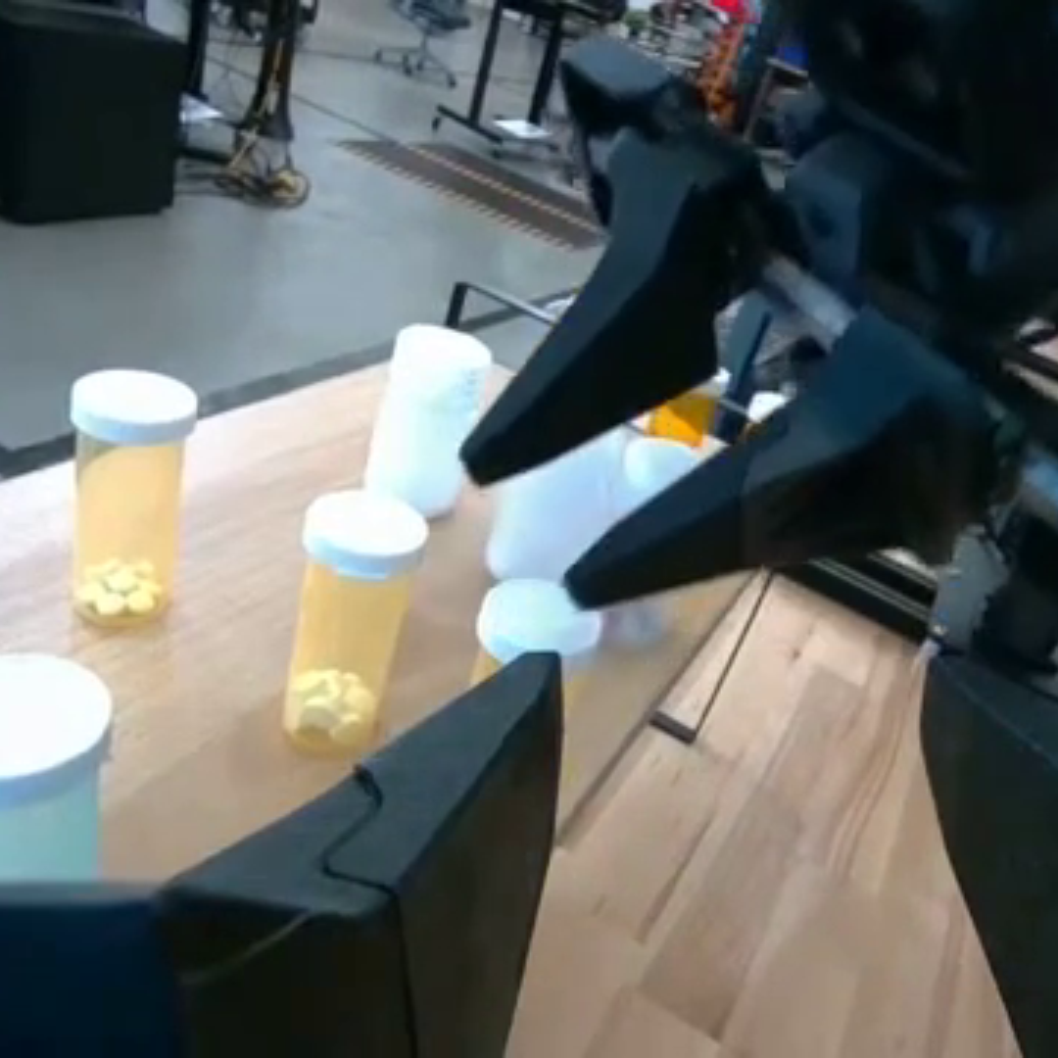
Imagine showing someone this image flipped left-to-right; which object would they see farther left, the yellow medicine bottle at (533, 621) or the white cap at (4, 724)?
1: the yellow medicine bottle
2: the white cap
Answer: 1
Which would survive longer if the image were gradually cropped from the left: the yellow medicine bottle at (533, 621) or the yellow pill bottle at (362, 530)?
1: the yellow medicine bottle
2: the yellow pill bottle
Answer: 1
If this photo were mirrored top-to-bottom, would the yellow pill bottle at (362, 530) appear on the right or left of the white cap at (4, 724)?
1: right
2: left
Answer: 1
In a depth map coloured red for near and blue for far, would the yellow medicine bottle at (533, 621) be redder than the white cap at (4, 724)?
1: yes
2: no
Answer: 2
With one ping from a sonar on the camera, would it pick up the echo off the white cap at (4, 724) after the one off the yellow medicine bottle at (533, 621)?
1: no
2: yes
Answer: 1
